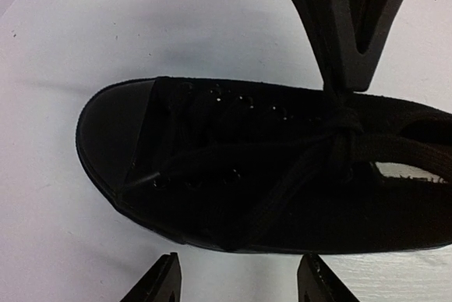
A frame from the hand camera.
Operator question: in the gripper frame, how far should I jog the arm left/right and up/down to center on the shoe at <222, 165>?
left by 0.9 cm; up by 2.6 cm

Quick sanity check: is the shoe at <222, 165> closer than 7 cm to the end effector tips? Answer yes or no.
yes

